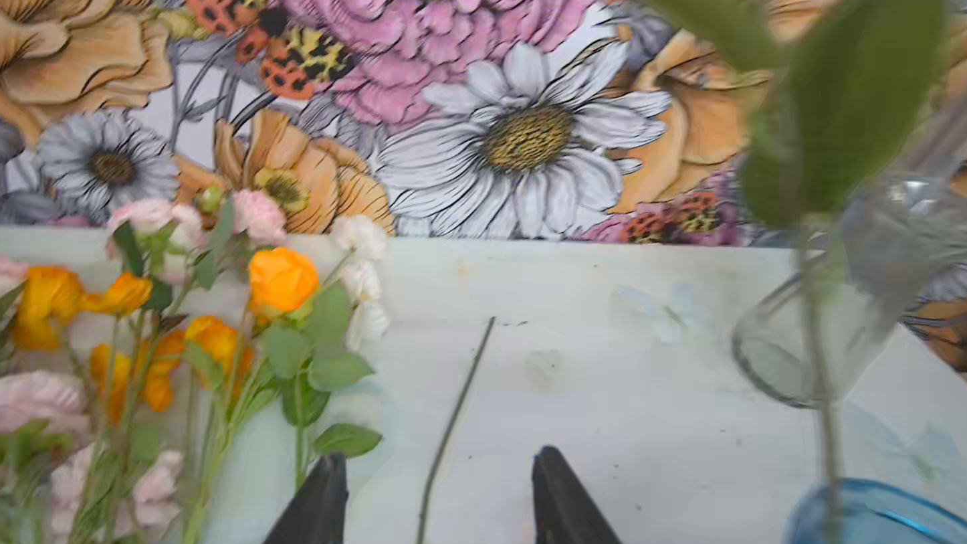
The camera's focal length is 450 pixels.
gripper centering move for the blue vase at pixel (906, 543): right: 16.4 cm, down: 7.8 cm
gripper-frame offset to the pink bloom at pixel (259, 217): left: 17.3 cm, down: 10.7 cm, forward: 33.7 cm
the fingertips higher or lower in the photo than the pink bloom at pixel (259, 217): lower
